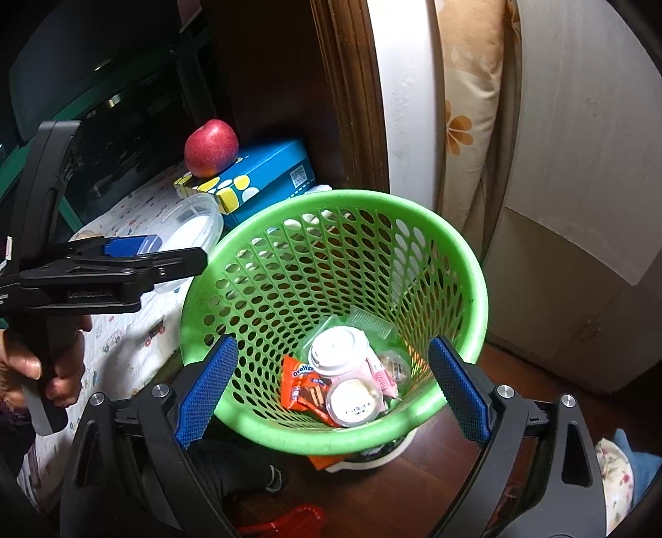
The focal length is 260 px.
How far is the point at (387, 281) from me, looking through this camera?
34.9 centimetres
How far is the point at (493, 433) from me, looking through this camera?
5.1 centimetres
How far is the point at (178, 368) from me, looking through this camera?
25.7 centimetres
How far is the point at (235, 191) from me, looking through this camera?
29.8 centimetres
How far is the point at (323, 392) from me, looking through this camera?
29.7 centimetres
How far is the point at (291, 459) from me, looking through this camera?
59.7 centimetres
